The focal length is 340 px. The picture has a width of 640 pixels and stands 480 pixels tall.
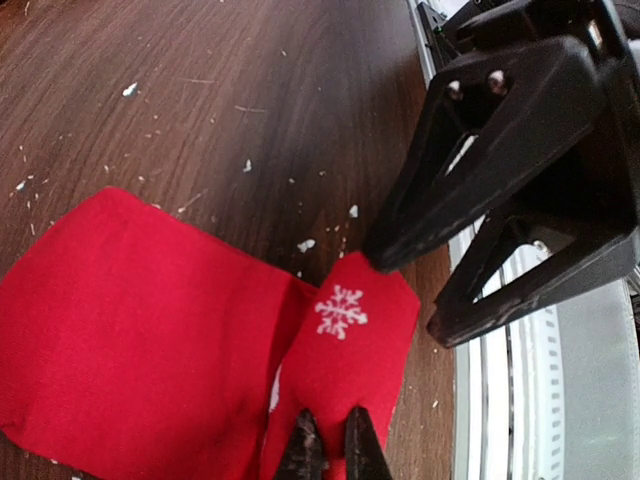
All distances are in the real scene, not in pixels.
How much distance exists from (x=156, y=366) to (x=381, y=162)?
148 millimetres

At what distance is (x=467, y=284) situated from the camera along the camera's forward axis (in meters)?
0.11

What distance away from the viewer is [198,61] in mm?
139

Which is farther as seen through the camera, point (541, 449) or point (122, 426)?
point (541, 449)

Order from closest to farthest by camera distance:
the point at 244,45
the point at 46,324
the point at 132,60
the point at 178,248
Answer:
1. the point at 46,324
2. the point at 178,248
3. the point at 132,60
4. the point at 244,45

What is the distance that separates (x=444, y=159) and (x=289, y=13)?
171 millimetres

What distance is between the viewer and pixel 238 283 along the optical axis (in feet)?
0.34

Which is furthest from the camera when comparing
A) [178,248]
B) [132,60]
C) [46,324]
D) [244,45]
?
[244,45]

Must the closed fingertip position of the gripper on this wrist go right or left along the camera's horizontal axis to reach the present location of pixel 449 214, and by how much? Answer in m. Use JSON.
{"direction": "right", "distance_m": 0.029}

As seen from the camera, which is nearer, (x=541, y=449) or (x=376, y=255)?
(x=376, y=255)

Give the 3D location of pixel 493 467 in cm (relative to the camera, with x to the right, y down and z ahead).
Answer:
(9.3, 12.3, 14.7)

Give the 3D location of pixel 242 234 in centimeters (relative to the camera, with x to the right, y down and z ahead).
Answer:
(-3.2, -0.6, 12.3)

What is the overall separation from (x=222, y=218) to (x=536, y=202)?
0.12 m

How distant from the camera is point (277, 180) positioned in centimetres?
13.9

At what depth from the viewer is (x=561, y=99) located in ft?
0.20

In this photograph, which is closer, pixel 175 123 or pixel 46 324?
pixel 46 324

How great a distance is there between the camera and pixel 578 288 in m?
0.09

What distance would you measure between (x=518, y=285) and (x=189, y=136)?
0.13 m

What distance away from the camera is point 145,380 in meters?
0.08

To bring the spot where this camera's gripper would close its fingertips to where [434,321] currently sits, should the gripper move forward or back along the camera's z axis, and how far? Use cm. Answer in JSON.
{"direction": "forward", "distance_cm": 1.8}

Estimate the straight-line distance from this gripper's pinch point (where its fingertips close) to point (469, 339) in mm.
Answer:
50

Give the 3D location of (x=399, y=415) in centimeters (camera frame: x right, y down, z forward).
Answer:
(3.0, 7.1, 13.0)

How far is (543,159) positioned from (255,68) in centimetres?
14.6

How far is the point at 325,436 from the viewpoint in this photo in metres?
0.08

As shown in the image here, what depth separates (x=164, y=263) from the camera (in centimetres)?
9.2

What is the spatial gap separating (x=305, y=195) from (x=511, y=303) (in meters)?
0.09

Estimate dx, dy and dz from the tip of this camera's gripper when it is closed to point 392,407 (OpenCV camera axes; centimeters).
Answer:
(1.9, -0.2, 0.5)
